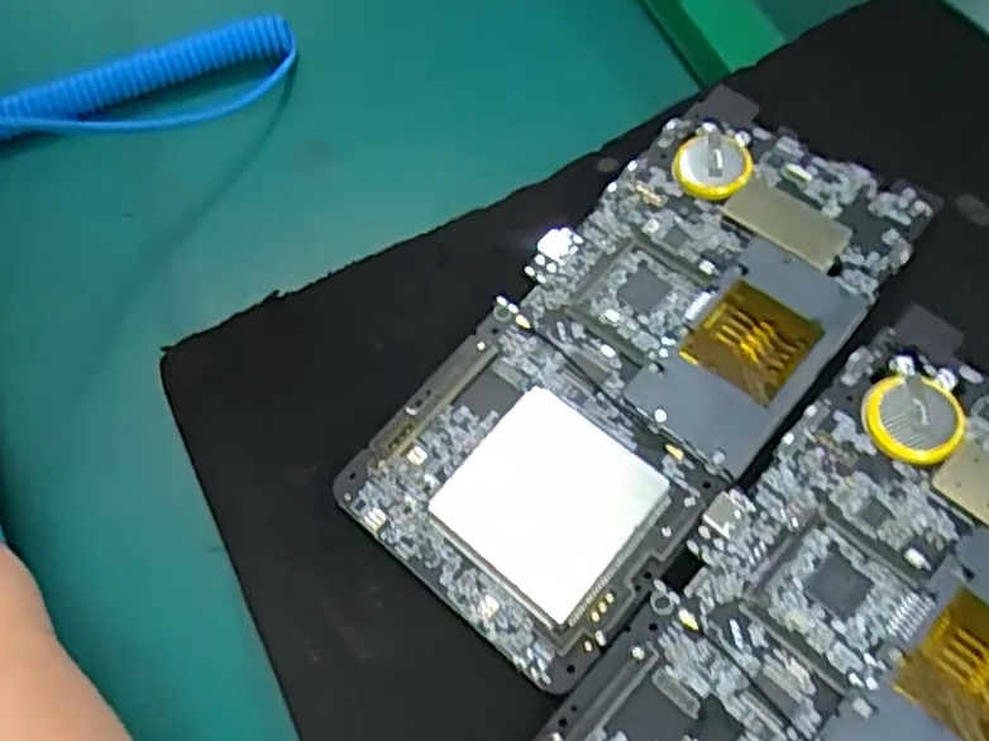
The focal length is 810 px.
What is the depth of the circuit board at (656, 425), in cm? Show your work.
Endpoints: (804, 145), (440, 599)
Real span ≈ 14.2 cm
Span in the image = sqrt((804 - 440)^2 + (599 - 145)^2) = 582 px
Distance from the camera = focal length * real span / span in the image = 810 * 14.2 / 582 = 19.8 cm
